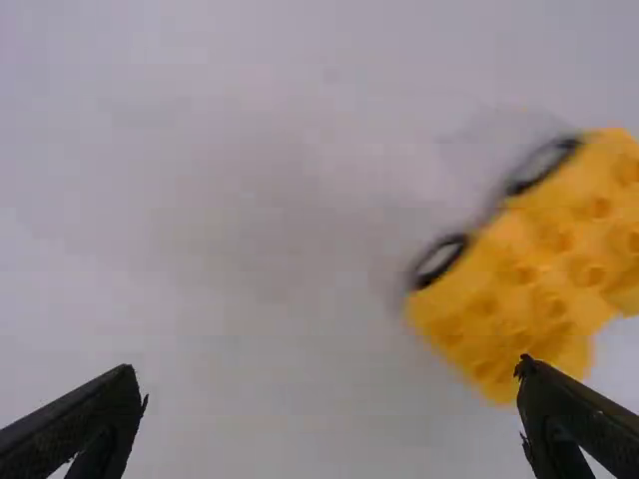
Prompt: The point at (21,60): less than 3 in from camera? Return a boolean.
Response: False

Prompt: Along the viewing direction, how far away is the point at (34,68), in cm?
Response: I'd say 16.4 cm.

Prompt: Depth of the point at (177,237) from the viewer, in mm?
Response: It's about 166 mm away.

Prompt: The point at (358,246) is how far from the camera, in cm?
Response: About 15.8 cm from the camera.

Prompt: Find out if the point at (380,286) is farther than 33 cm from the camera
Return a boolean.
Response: False

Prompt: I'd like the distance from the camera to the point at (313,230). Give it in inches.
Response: Looks like 6.3 in.

